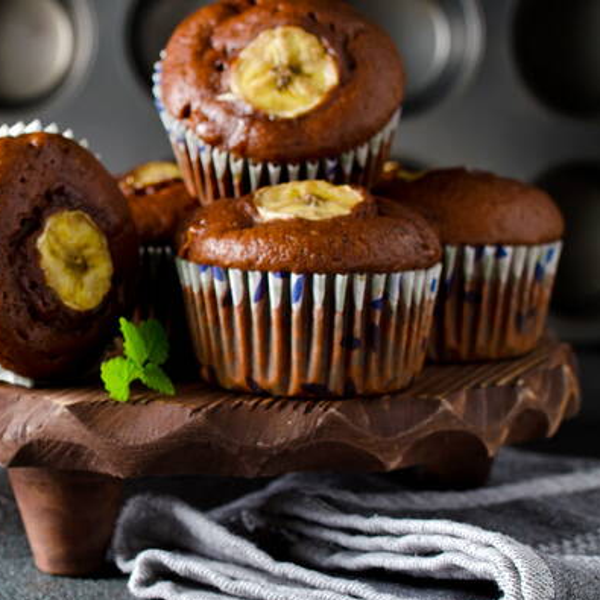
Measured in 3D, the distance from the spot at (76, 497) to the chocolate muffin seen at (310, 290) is 3 inches.
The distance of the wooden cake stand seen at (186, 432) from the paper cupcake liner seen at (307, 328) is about 2 inches.
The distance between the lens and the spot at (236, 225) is 22 inches.
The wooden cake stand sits 21 inches from the camera.
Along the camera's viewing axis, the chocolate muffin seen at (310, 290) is 21 inches out.
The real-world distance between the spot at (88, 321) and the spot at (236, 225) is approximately 2 inches.
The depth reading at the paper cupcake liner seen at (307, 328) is 21 inches.
